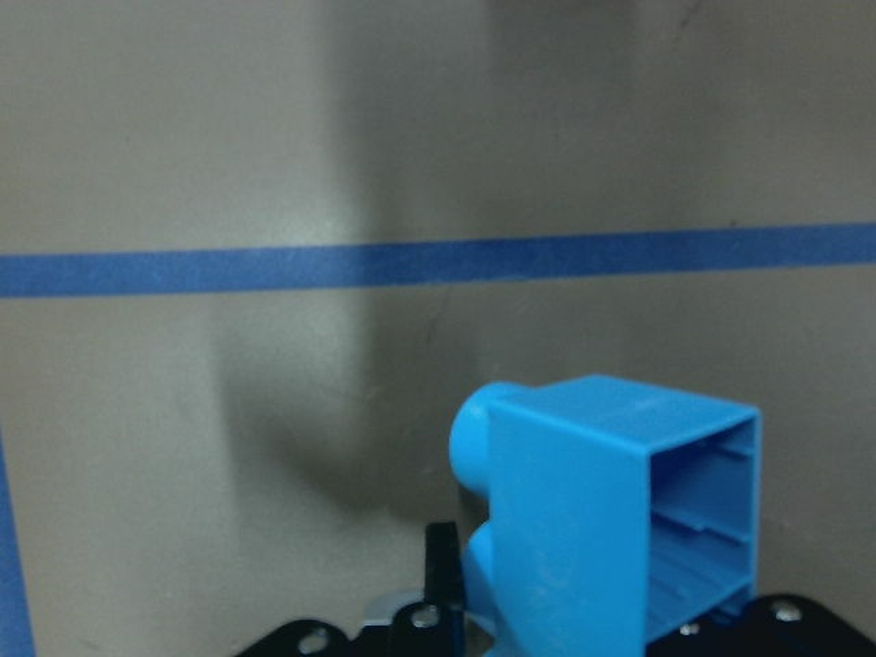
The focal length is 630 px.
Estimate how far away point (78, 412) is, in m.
0.154
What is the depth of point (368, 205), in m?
0.150
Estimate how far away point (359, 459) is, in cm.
15.8
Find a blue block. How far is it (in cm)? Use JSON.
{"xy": [619, 485], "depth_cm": 9.7}
